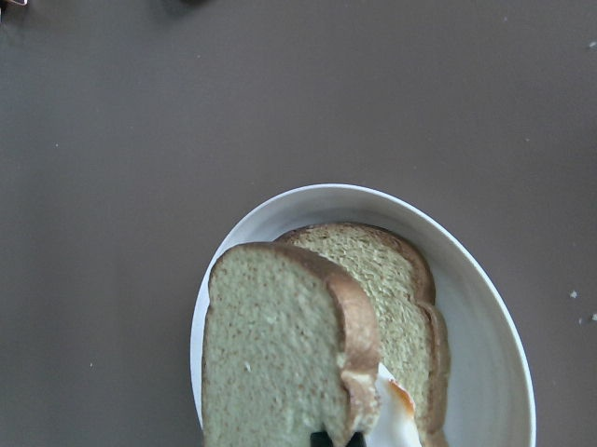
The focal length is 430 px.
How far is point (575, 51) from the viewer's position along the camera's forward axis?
18.7cm

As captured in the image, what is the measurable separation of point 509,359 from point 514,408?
2.0 cm

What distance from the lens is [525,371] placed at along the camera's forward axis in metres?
0.177

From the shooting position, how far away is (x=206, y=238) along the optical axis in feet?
1.056

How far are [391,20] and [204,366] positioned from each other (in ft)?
0.665

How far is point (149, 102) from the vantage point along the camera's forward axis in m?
0.369

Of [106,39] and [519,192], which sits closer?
[519,192]

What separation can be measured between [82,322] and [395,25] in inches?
15.21

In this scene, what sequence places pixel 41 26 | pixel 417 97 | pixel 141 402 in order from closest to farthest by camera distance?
pixel 417 97 → pixel 141 402 → pixel 41 26

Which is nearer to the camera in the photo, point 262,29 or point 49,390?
point 262,29

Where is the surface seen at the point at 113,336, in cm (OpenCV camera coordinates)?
(-16.9, 10.4, 39.1)

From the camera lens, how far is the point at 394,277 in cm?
21.1

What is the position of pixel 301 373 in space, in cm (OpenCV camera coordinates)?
(0.1, 4.8, 13.7)

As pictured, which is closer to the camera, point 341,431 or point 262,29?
point 341,431

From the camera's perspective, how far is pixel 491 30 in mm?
208

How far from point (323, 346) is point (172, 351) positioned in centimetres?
24.4

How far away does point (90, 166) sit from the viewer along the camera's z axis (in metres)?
0.425

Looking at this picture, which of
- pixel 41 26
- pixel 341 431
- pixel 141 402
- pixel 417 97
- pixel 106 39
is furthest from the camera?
pixel 41 26

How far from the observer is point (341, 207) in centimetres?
23.2

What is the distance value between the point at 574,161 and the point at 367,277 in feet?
0.345

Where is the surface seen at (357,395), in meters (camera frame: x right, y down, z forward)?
(0.017, 0.051, 0.126)

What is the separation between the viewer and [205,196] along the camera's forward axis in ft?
1.063

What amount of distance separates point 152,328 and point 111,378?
0.262 feet
